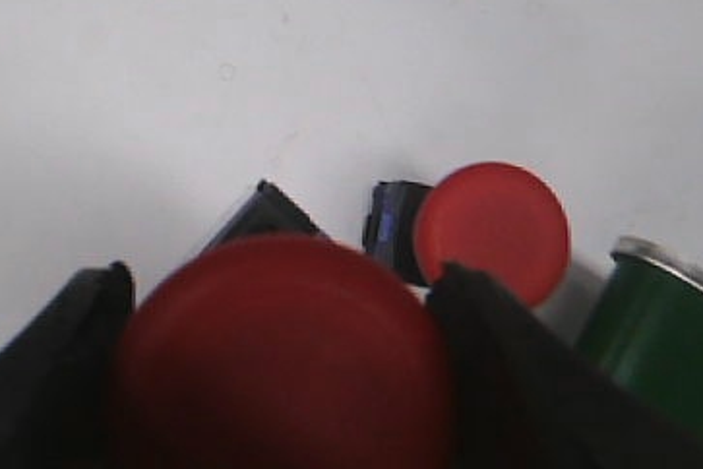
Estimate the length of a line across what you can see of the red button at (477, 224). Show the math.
Physical size ≈ 3.6 cm
Edge pixels: (419, 211), (568, 246)
Size in pixels = √((568 - 419)² + (246 - 211)²) = 153 px
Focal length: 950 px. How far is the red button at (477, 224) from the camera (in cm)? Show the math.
Depth = focal length · physical size / size in pixels = 950 · 3.6 / 153 = 22.4 cm
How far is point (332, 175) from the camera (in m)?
0.298
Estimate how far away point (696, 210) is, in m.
0.312
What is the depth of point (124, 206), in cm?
28.8
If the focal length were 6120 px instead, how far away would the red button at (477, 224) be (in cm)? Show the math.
Depth = focal length · physical size / size in pixels = 6120 · 3.6 / 153 = 144.0 cm
